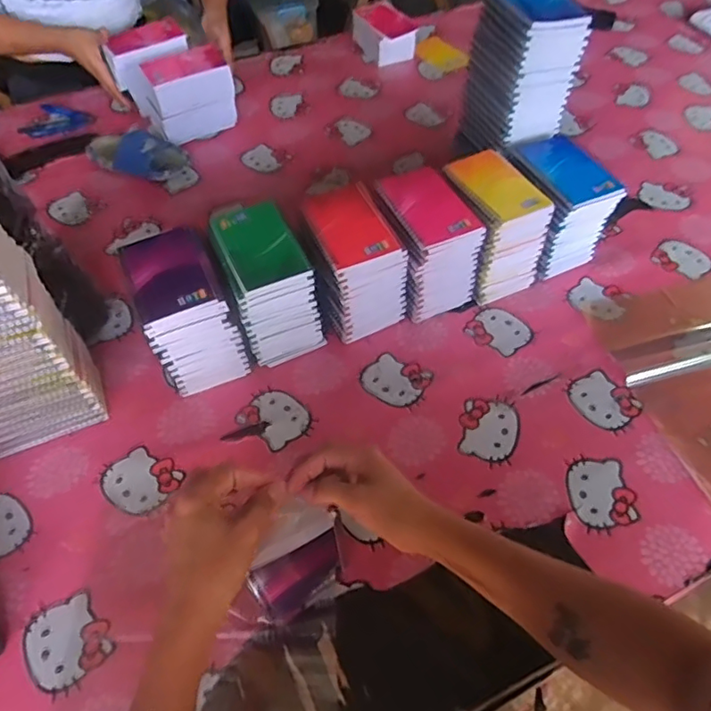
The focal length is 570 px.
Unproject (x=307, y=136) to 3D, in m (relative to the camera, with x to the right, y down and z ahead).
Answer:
(-0.087, -0.402, 1.055)

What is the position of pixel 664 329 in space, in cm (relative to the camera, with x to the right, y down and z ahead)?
(43.1, -3.6, 78.4)

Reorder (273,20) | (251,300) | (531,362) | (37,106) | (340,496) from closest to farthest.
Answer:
(340,496) → (251,300) → (531,362) → (37,106) → (273,20)

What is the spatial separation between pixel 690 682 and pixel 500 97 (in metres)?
0.688

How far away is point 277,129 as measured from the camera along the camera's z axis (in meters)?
1.083

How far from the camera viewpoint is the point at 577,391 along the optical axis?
2.337ft

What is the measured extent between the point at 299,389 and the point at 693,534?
0.475 metres

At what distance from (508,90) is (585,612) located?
24.75 inches

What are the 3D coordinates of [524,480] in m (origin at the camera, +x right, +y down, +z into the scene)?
(0.193, 0.142, 0.644)

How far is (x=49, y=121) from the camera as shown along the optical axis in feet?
3.629

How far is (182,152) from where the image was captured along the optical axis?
1010mm

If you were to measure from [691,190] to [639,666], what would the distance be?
82.5 centimetres

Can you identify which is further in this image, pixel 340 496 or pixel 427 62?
pixel 427 62

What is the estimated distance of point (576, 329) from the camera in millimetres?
757

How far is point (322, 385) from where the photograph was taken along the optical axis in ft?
2.363

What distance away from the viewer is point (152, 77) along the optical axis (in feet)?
3.262

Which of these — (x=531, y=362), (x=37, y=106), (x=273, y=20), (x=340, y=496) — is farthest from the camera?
(x=273, y=20)

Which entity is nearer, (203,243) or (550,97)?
(203,243)

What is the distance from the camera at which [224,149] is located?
3.451ft

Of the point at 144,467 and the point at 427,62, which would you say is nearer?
the point at 144,467

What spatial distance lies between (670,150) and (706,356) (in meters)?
0.473

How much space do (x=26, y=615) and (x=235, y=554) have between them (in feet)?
0.991

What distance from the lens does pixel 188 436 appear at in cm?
68.7
